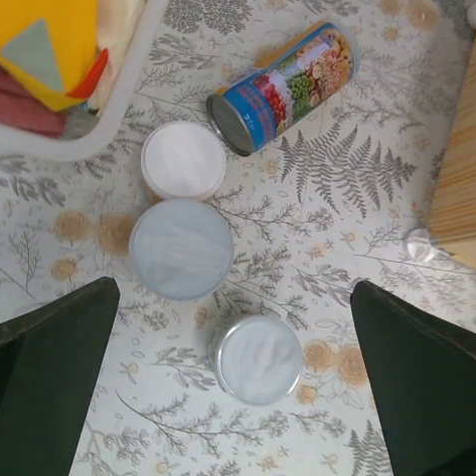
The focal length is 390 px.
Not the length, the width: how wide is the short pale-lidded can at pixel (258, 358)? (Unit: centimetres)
7.2 centimetres.
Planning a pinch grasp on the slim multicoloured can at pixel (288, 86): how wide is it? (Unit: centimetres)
5.7 centimetres.
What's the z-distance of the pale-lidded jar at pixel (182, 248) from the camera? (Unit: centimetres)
27.9 centimetres.
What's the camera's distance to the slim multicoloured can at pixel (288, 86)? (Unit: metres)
0.337 metres.
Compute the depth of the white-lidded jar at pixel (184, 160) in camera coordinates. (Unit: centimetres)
30.1 centimetres.
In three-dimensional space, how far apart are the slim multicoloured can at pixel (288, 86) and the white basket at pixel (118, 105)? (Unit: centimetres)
15.0 centimetres.
